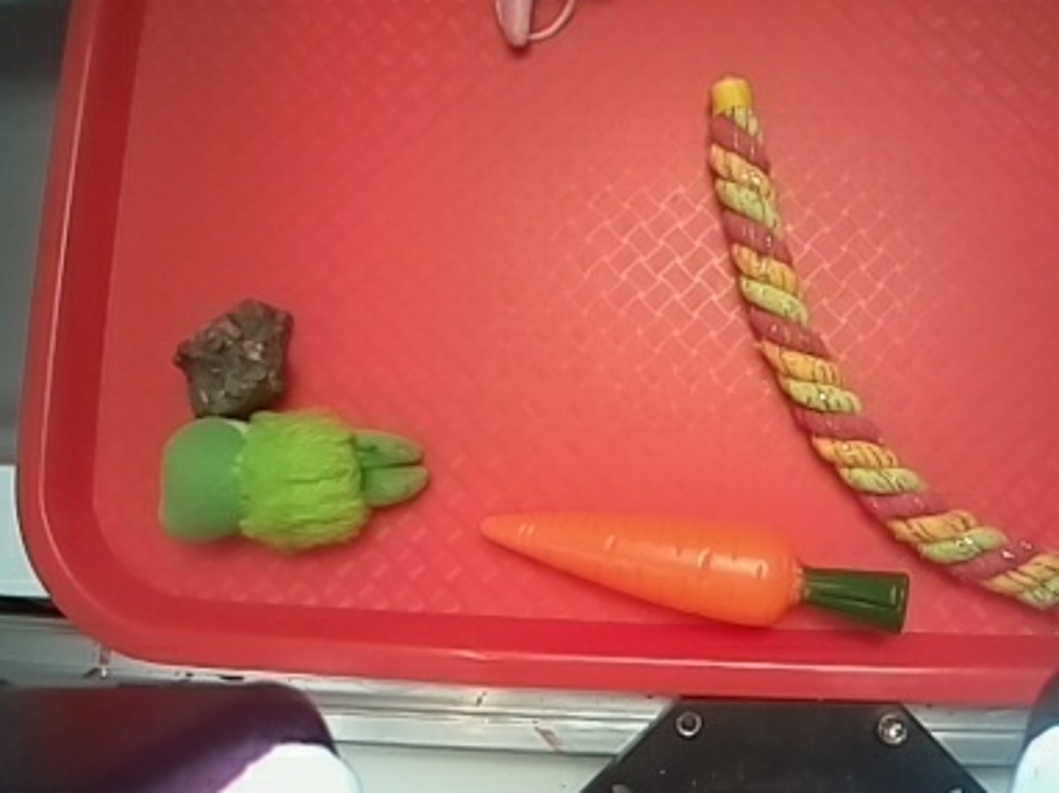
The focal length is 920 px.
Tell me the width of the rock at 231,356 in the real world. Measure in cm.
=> 3.3
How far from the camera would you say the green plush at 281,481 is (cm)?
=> 26.3
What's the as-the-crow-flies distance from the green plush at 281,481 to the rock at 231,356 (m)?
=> 0.044
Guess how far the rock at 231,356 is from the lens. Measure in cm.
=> 27.5
